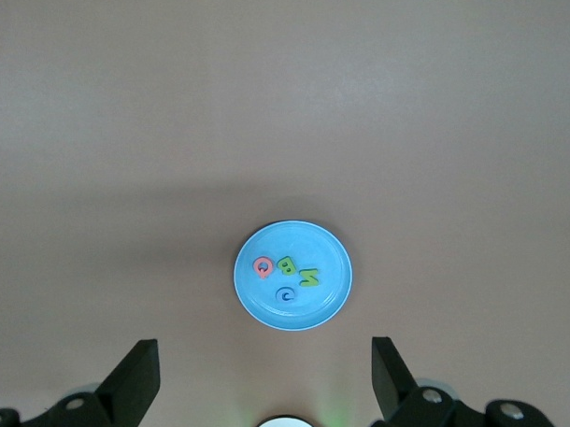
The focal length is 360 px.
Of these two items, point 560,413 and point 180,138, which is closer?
point 180,138

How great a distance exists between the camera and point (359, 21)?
1.755 feet

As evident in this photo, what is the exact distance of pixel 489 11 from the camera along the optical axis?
1.733ft

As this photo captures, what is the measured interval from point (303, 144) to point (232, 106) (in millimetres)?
126

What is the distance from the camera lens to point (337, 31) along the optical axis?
0.538m

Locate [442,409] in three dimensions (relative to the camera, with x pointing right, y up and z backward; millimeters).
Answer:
(43, -53, -97)

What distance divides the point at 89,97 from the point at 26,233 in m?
0.259

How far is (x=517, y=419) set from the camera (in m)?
0.090

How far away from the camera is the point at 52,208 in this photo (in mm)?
606

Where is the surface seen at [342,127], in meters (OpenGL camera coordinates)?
(0.091, 0.136, -0.571)

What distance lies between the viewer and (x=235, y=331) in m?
0.655

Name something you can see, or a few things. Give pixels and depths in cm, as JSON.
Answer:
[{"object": "blue plate", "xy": [260, 304], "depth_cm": 63.3}]

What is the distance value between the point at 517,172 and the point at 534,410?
0.592 metres

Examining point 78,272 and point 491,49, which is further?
point 78,272

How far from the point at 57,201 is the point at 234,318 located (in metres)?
0.359

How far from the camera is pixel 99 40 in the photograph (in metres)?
0.545

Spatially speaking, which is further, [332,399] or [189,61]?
[332,399]

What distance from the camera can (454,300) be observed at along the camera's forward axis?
2.085 ft
